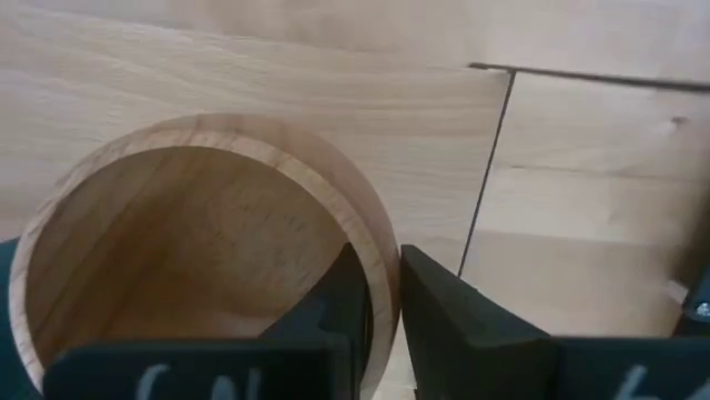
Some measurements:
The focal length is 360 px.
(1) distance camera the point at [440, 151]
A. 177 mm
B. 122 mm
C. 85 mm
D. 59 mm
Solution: A.
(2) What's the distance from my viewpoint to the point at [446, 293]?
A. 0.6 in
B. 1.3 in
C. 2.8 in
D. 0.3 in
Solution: C.
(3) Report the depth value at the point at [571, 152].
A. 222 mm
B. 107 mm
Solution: A.
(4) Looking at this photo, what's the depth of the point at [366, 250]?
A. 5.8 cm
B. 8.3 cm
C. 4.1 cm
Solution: B.
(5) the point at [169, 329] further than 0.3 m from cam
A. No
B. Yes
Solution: A.
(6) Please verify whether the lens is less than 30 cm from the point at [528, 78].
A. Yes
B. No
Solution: A.
